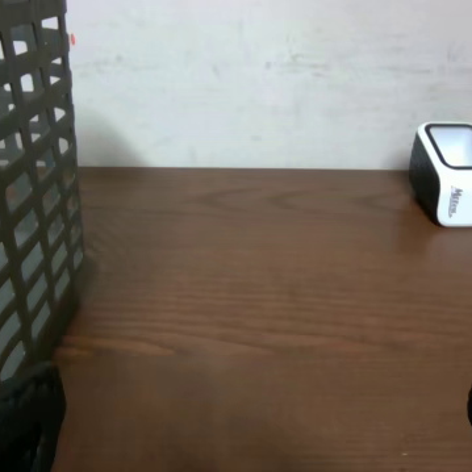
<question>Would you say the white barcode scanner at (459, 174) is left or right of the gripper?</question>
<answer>Right</answer>
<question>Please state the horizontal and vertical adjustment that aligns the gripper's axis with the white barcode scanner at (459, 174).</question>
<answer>Right: 21.2 cm, down: 7.1 cm</answer>
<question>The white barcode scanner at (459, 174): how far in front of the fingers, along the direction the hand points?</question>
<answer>~37.8 cm</answer>
